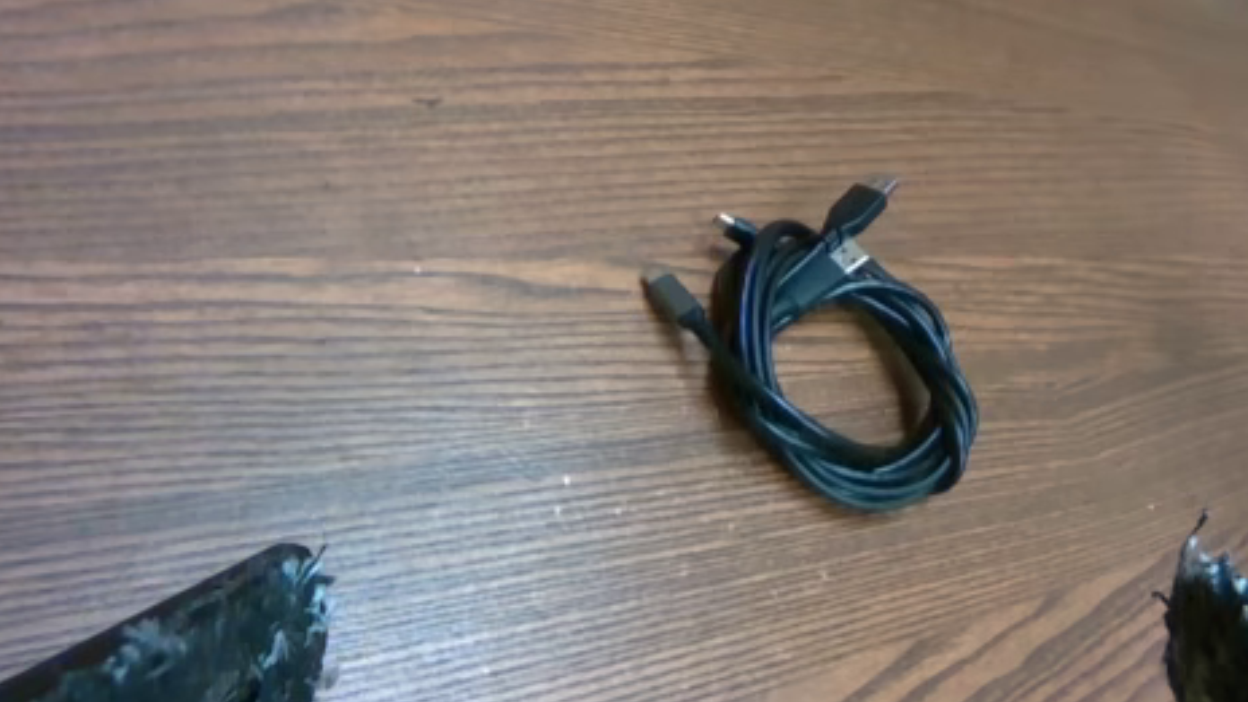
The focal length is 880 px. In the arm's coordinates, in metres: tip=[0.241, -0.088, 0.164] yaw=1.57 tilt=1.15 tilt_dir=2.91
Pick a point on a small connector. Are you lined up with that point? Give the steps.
Small connector: at (676, 302)
Going straight down, the gripper lands: below the image
Gap right in the image ≈ 0.056 m
Gap up in the image ≈ 0.167 m
Image right, in the arm's axes = (cos(yaw), sin(yaw)) = (cos(1.57), sin(1.57)) = (0.001, 1.000)
Image up, in the arm's axes = (-sin(yaw), cos(yaw)) = (-1.000, 0.001)
Move = gap right × image right + gap up × image up = 0.056 × (0.001, 1.000) + 0.167 × (-1.000, 0.001) = (-0.167, 0.056) m
Goal = tip + move = (0.241, -0.088) + (-0.167, 0.056) = (0.074, -0.032) m
Distance to move = √((-0.167)² + 0.056²) = 0.176 m
Lined up (within 0.02 m)? 0.176 ≥ 0.02, so no
